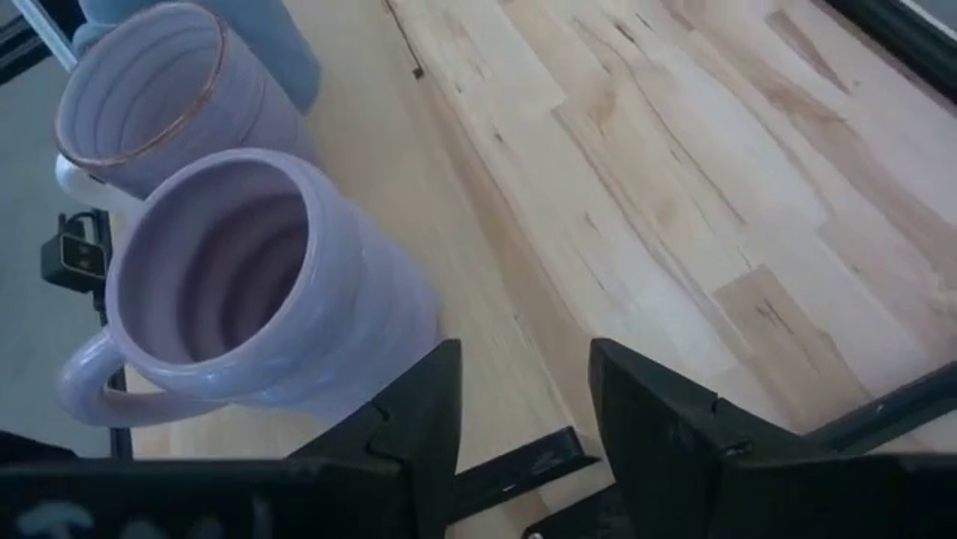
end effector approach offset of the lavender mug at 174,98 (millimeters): 155
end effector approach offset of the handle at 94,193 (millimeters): 135
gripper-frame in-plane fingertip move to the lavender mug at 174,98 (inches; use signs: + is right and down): -6.4, -2.1
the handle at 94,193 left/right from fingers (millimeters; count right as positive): -197
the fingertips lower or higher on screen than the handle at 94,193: lower
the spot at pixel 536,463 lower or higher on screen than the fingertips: lower
